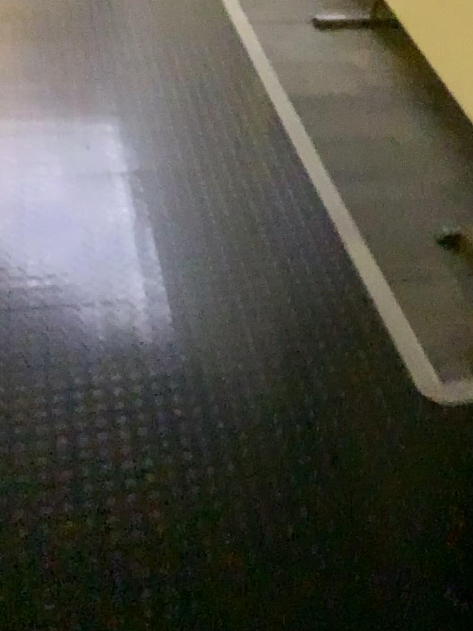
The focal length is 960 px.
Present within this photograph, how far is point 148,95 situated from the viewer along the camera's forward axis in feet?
8.76

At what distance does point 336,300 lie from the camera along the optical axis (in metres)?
2.02

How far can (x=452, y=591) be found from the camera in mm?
1504

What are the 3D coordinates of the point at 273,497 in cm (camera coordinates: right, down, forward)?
(6, 30, 163)

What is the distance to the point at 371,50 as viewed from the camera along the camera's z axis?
3.23 m

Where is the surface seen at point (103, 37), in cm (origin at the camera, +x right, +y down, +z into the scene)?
(-42, -87, 295)

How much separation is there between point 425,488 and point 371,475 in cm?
9

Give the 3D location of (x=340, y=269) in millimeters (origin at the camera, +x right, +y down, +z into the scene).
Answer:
(230, -101, 2102)

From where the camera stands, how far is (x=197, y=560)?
5.02ft

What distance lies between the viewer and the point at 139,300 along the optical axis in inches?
78.3

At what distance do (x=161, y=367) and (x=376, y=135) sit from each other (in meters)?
1.30

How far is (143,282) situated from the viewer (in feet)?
6.67

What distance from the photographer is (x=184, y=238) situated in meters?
2.16

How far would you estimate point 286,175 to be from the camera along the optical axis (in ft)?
7.85
